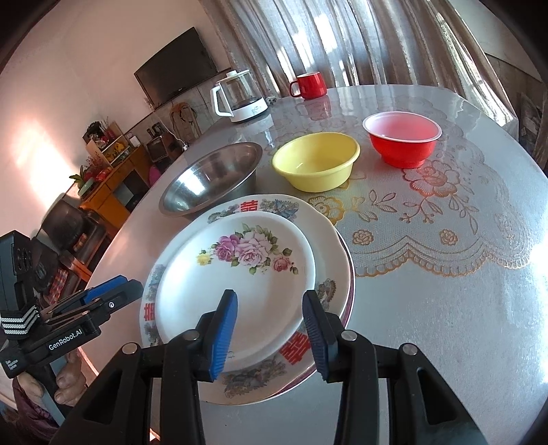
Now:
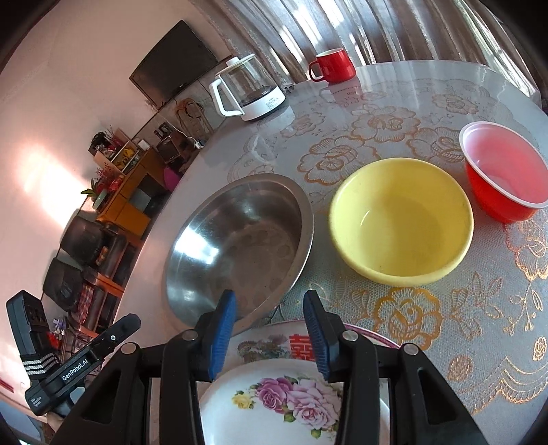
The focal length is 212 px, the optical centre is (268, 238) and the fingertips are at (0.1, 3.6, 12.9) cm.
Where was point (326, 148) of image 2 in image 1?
[287, 138]
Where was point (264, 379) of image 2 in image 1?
[221, 238]
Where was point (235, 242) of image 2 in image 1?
[215, 187]
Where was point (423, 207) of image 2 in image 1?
[338, 161]
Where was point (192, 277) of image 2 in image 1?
[186, 197]
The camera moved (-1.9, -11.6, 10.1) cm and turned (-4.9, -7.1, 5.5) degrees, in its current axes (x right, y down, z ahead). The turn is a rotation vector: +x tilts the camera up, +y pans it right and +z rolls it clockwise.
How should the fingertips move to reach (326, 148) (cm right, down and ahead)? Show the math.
Same point in image 1: (287, 138)
Lens distortion: too large to triangulate
Estimated depth ≈ 27.6 cm
Right of the camera ≈ 8.3 cm
Down from the camera ≈ -13.1 cm
Offset = (right, down, depth) − fingertips = (8.3, -13.1, 27.6) − (0.1, 3.6, 12.9) = (8.2, -16.7, 14.7) cm
Between the fingers? no
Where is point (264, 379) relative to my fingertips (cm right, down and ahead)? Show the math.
Same point in image 1: (221, 238)
Lens distortion: too large to triangulate
Estimated depth ≈ 12.5 cm
Right of the camera ≈ -0.3 cm
Down from the camera ≈ 9.9 cm
Offset = (right, down, depth) − fingertips = (-0.3, 9.9, 12.5) − (0.1, 3.6, 12.9) = (-0.4, 6.3, -0.4) cm
Between the fingers? no
